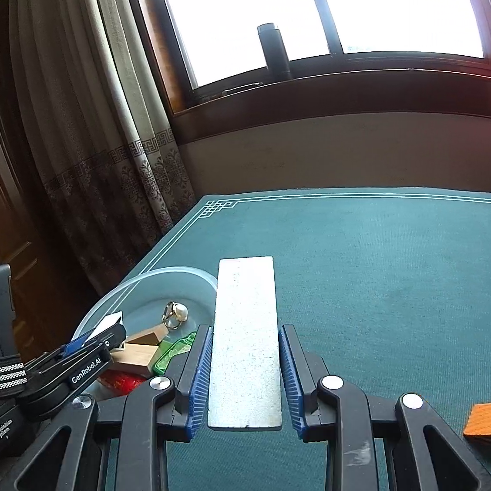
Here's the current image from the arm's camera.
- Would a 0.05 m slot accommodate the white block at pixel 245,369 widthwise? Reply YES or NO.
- YES
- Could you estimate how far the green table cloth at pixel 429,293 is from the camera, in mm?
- 245 mm
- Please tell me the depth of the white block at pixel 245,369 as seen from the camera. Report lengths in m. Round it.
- 0.10 m
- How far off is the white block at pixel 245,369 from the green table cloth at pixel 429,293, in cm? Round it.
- 25 cm
